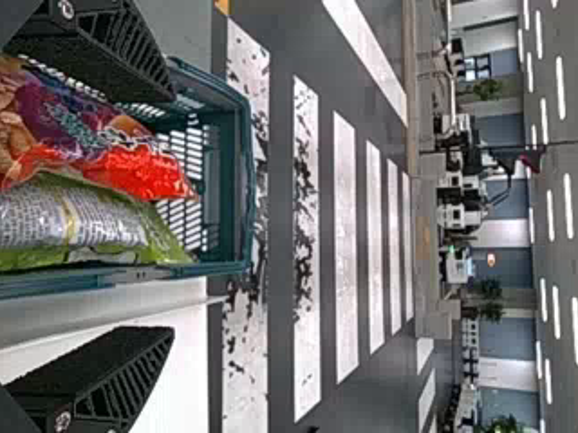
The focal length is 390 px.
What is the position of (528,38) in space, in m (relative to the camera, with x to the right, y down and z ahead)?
(6.915, -5.160, 10.669)

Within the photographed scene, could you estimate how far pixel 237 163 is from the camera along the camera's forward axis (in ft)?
1.504

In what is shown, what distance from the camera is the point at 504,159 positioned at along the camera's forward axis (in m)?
5.610

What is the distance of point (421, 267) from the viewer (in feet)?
21.122

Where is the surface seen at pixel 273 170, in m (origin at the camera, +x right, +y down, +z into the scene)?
(-0.086, -0.274, 2.342)

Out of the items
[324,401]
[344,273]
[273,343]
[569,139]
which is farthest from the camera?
[569,139]

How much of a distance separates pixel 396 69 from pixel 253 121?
4.254 meters

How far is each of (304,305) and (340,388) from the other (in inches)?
39.00

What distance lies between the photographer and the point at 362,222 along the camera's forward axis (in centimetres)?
384.2

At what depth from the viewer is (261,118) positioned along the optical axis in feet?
7.262

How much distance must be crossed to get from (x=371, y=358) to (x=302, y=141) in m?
2.428

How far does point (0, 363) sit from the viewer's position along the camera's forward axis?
0.375m

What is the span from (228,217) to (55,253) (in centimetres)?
18.1

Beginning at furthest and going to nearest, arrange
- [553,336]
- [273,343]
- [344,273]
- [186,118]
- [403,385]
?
[553,336] > [403,385] > [344,273] > [273,343] > [186,118]

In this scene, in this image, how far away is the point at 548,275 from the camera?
974.3 centimetres

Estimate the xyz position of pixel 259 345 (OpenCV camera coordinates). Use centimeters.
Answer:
(-15.5, 69.3, 212.2)

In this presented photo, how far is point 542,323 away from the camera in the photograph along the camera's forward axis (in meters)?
10.670

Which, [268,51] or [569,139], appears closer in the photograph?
[268,51]

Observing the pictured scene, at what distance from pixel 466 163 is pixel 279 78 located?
788.3 cm

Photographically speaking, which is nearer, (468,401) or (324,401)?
(324,401)

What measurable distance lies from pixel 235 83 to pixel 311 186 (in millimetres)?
1012

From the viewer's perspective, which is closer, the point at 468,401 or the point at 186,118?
the point at 186,118

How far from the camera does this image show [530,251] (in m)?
12.062
